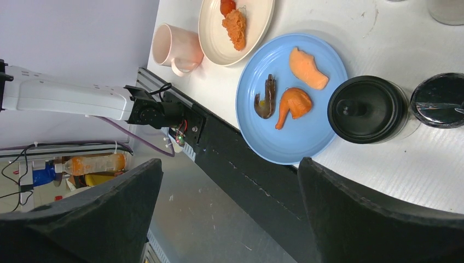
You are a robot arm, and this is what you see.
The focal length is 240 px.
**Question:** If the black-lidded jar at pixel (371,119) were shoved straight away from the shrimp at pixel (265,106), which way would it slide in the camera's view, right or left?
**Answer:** right

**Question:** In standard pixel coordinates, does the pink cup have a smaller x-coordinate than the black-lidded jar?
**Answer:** yes

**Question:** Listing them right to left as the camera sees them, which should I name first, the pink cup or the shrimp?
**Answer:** the shrimp

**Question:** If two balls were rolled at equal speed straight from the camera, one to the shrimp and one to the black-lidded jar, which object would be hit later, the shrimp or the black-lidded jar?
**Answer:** the shrimp

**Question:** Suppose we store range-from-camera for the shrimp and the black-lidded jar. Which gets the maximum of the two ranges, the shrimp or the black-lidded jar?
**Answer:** the shrimp

